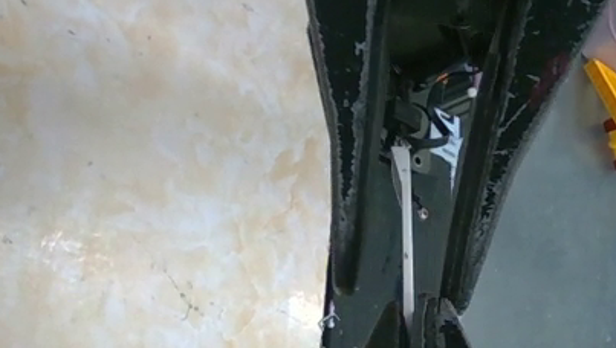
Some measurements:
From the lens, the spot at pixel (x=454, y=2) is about 0.128 meters away.
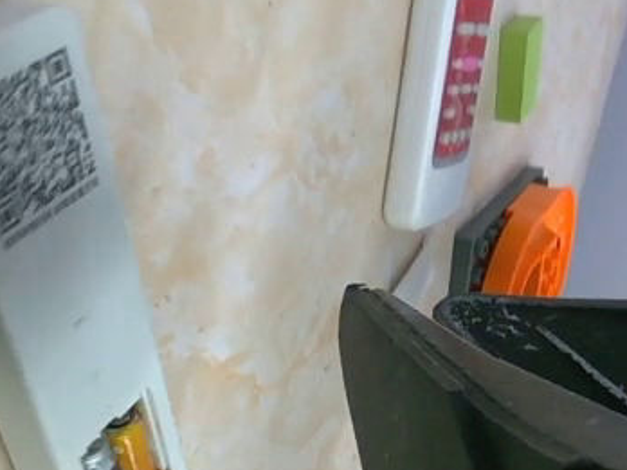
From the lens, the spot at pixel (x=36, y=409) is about 0.148 meters away.
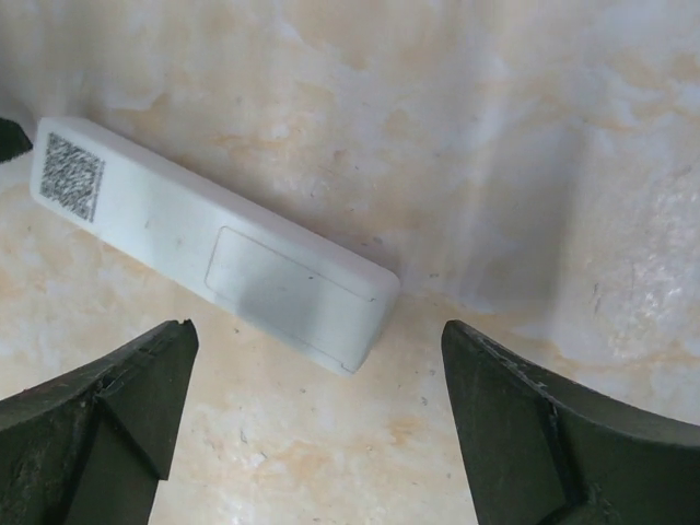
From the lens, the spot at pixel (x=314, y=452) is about 0.193 meters away.
